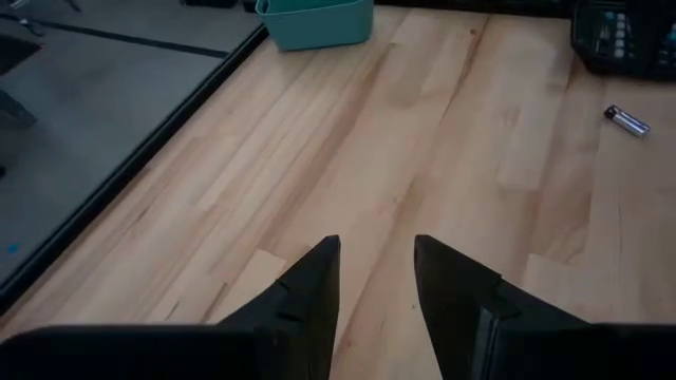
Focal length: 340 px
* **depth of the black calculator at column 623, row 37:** 18.1 inches.
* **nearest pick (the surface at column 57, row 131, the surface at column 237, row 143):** The surface at column 237, row 143.
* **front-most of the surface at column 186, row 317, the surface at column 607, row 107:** The surface at column 186, row 317.
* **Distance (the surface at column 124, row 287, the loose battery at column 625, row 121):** 24.7 inches.
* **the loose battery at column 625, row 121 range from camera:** 15.8 inches.
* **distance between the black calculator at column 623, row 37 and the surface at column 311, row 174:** 18.2 inches.
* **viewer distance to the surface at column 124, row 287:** 15.7 inches.
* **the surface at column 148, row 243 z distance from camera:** 17.0 inches.
